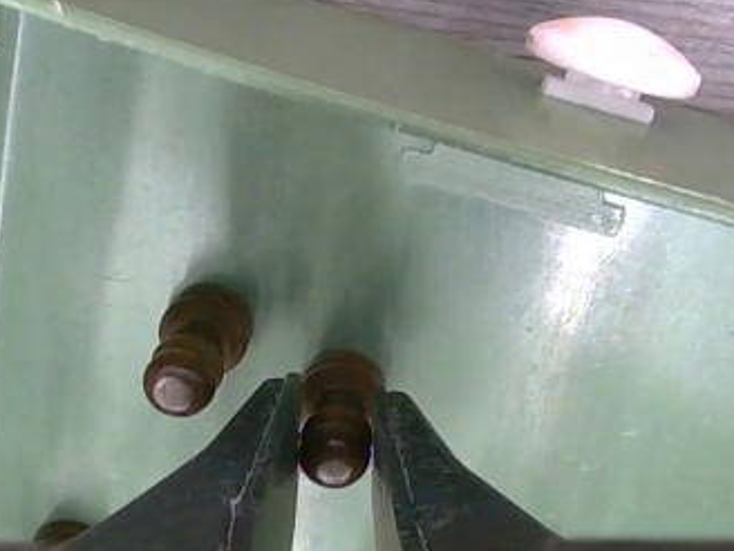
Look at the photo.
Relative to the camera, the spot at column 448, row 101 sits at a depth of 3.5 inches.
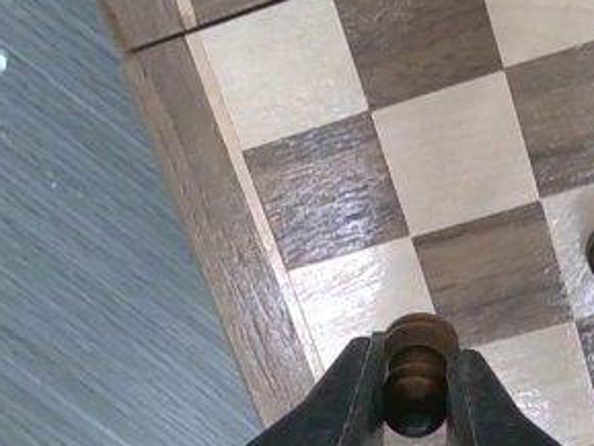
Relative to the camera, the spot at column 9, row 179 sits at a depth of 9.1 inches.
